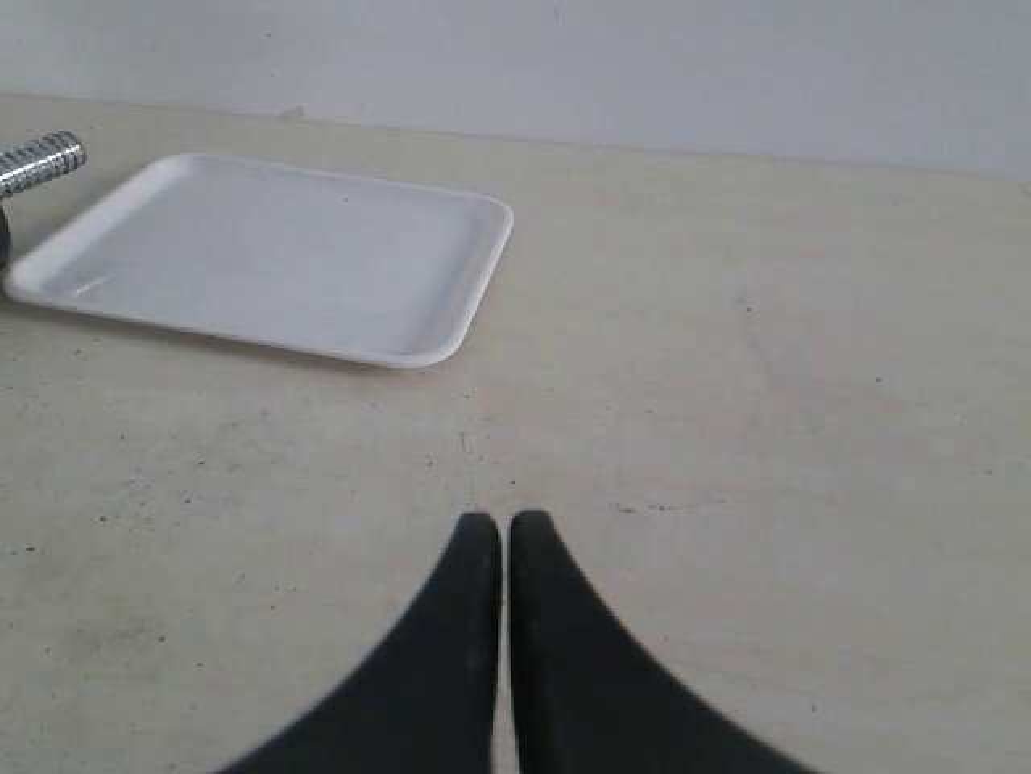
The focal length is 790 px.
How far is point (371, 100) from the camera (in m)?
0.652
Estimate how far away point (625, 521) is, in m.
0.332
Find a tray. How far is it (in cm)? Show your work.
Position in the image: (469, 308)
Opposite edges: (66, 224), (483, 288)
Span in the image = √((483 − 66)² + (288 − 224)²) = 422 px
Real span ≈ 26.3 cm
Depth = focal length × real span ÷ span in the image = 790 × 26.3 ÷ 422 = 49.2 cm
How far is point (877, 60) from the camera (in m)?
0.591
